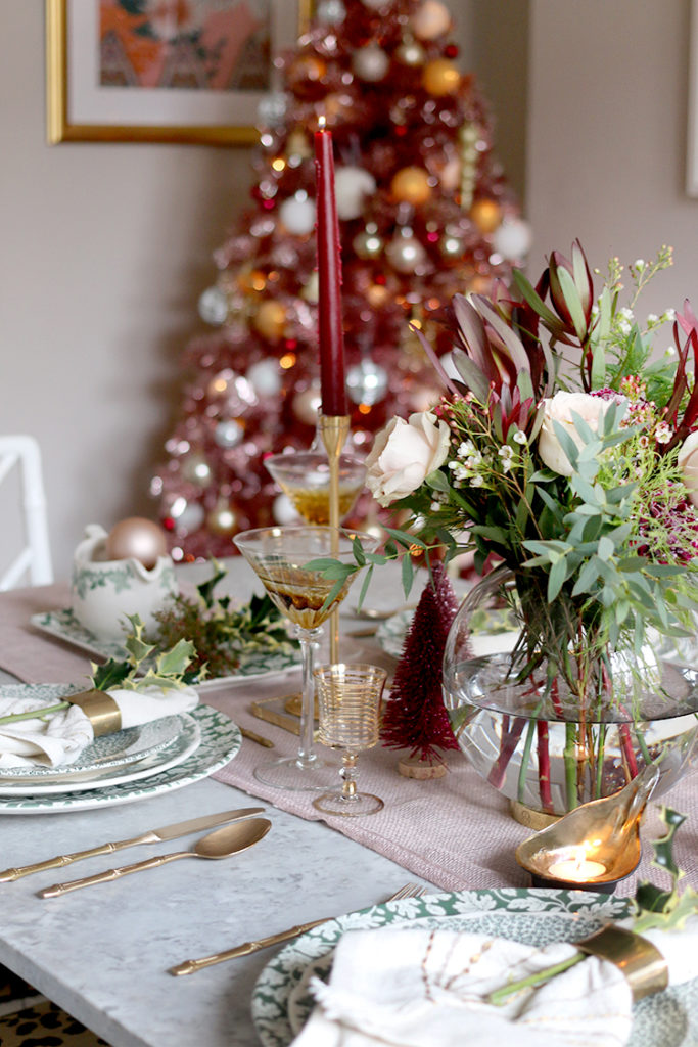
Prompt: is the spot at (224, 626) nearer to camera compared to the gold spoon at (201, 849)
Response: no

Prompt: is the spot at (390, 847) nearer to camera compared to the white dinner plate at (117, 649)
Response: yes

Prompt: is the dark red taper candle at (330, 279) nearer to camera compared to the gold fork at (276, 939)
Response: no

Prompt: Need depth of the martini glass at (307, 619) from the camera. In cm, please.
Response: 136.4 centimetres

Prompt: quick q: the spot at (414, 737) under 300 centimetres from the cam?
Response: yes

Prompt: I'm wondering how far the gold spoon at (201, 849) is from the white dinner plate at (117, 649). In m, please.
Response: 0.431 metres

